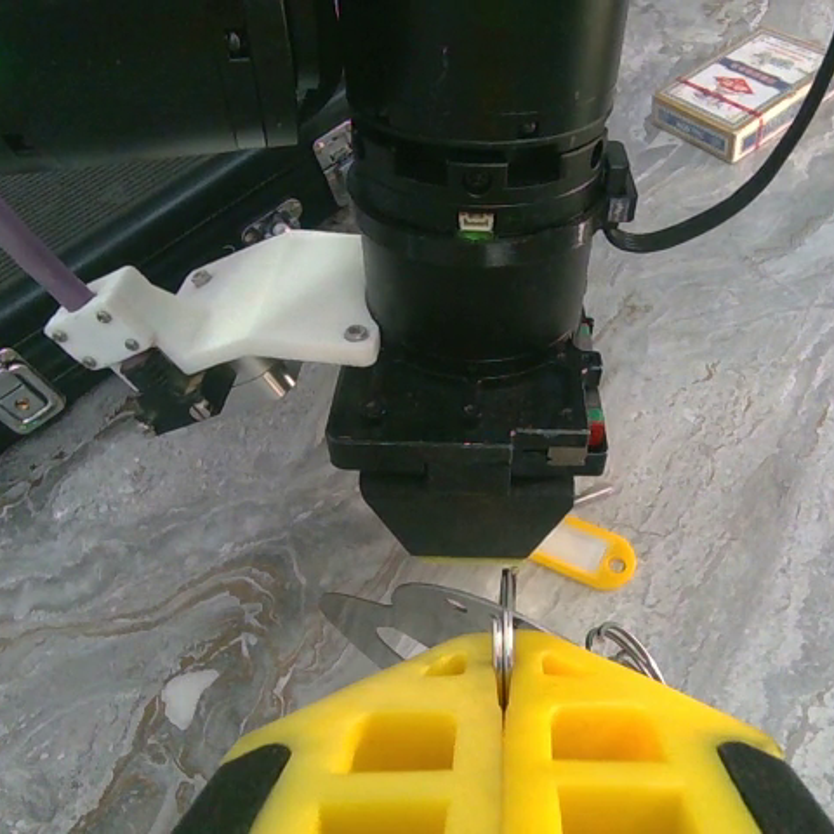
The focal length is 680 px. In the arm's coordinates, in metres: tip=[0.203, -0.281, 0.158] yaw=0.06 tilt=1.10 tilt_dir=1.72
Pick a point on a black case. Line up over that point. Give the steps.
Black case: pixel (162, 218)
Where the gripper would land: (584, 810)
Offset right in the image: about -0.172 m
Offset up in the image: about 0.236 m
Image right, in the arm's axes = (cos(yaw), sin(yaw)) = (cos(0.06), sin(0.06)) = (0.998, 0.060)
Image up, in the arm's axes = (-sin(yaw), cos(yaw)) = (-0.060, 0.998)
Move = offset right * image right + offset up * image up = -0.172 * (0.998, 0.060) + 0.236 * (-0.060, 0.998) = (-0.186, 0.225) m
Goal = tip + move = (0.203, -0.281) + (-0.186, 0.225) = (0.017, -0.056) m
Length of the move = sqrt((-0.186)^2 + 0.225^2) = 0.292 m
Lined up before the move (within 0.02 m)? 0.292 >= 0.02, so no
